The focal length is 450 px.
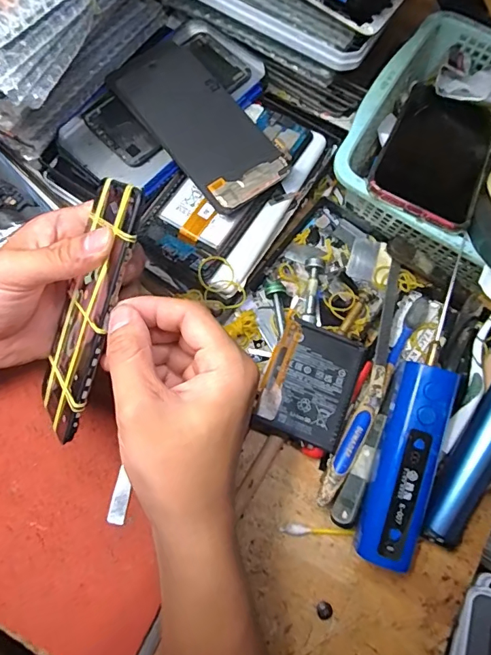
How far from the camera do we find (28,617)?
11.48 inches

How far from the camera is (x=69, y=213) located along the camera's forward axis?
0.286m

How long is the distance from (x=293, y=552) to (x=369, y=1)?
391 mm

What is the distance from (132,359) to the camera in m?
0.224

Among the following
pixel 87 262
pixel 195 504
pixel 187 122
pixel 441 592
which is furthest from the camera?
pixel 187 122

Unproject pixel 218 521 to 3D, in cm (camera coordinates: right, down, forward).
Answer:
(-1.3, 9.6, 22.1)

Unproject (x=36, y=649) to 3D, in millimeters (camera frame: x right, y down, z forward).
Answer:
(-135, 207, 288)

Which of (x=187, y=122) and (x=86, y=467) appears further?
(x=187, y=122)

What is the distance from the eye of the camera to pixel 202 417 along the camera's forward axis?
0.217m

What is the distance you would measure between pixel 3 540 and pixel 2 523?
0.011m

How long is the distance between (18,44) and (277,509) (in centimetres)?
34.9

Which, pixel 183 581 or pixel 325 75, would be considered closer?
pixel 183 581

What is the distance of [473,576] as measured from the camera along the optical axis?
1.045 feet

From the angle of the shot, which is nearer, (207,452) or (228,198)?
(207,452)

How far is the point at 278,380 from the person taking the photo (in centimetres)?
32.4

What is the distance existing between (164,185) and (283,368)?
17.6 centimetres

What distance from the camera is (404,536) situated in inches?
10.83

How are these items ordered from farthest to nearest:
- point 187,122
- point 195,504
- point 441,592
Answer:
point 187,122, point 441,592, point 195,504

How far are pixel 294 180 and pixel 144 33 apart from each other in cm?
18.7

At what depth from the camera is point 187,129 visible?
36.1 centimetres

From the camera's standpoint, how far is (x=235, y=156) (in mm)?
349

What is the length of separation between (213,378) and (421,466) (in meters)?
0.150

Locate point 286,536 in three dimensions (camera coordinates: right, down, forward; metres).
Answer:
(0.029, 0.148, 0.318)
